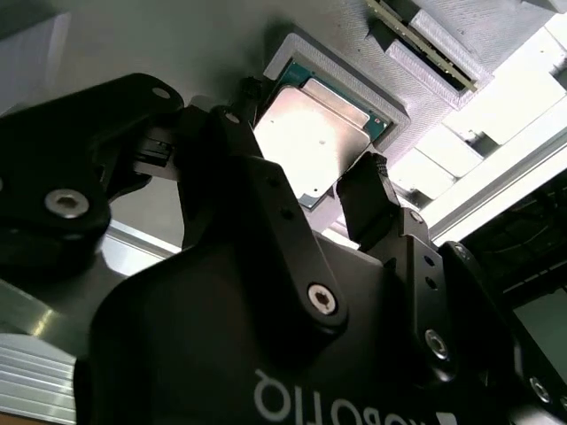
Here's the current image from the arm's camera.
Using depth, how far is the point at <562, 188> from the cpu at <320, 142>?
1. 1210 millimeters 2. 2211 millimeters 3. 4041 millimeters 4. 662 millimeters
1
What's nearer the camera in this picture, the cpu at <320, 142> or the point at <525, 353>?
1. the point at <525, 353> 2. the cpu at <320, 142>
1
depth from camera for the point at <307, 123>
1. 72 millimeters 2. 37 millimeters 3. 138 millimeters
3
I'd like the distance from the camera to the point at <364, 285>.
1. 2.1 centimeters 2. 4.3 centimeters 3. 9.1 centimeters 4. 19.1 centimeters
3
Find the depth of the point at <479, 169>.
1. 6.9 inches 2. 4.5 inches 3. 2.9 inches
1
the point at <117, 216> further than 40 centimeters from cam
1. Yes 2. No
2
